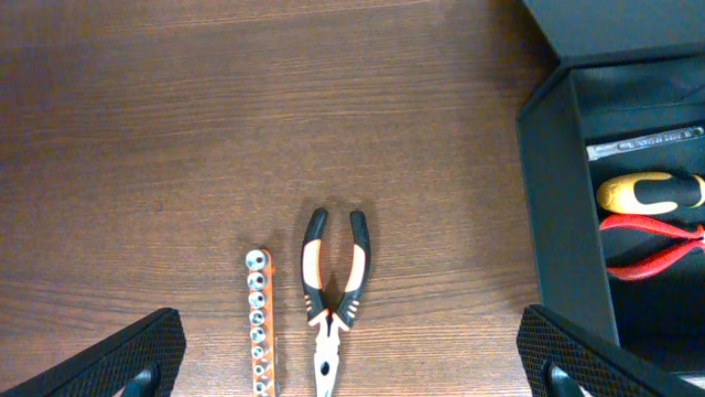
Prompt: If the camera rolled a half turn around its lens axis, which side of the image would the lid be on, right or left?
Response: Left.

Prompt: To centre the lid in view, should the wrist camera pan left or right?
Response: Right.

